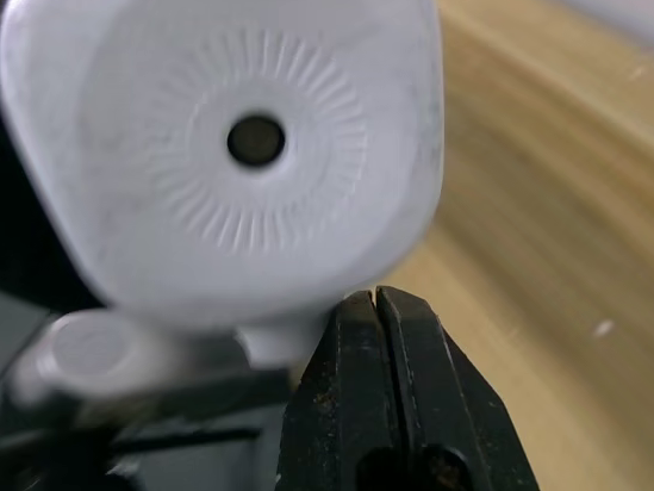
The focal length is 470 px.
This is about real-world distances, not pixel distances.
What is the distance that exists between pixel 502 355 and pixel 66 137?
23.3cm

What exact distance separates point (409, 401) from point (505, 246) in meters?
0.23

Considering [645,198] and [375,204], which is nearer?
[375,204]

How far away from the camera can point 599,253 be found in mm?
251

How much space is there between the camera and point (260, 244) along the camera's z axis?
0.07 metres

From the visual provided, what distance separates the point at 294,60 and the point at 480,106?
291mm

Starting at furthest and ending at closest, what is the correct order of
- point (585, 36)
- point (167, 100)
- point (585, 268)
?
point (585, 36)
point (585, 268)
point (167, 100)

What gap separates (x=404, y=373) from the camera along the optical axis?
0.213 ft

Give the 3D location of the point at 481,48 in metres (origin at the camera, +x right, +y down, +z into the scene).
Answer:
(0.118, -0.150, 0.352)

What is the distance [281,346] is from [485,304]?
0.21 meters

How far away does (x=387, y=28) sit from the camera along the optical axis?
6.6cm

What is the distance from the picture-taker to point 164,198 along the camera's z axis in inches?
2.66

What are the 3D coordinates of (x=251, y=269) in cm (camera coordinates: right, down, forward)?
(-1.2, 0.4, 7.2)

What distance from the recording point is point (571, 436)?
0.21 meters

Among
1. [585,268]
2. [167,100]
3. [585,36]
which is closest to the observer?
[167,100]

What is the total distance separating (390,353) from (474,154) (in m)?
0.27

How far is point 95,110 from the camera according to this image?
61 millimetres

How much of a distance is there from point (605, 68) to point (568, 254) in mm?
143

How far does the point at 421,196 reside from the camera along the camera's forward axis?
7.5 centimetres

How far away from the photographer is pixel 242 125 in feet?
0.23

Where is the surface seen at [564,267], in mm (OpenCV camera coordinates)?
(131, 12, 254)

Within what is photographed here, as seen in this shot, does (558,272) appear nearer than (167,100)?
No

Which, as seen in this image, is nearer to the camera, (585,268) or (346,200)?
(346,200)
